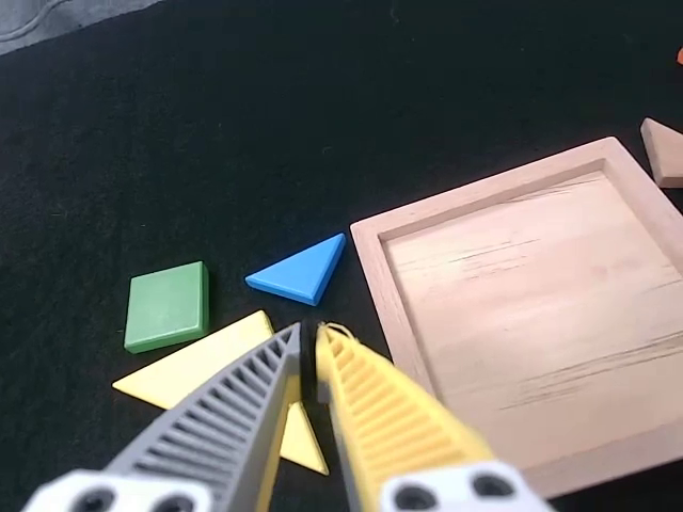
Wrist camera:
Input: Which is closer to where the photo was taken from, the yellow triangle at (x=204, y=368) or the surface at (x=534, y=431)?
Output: the surface at (x=534, y=431)
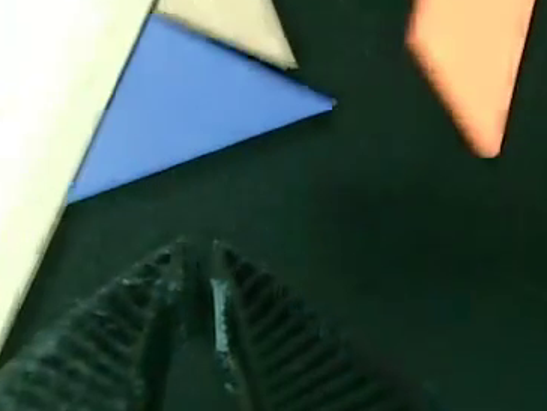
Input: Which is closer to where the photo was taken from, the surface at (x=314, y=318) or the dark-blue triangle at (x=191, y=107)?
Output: the surface at (x=314, y=318)
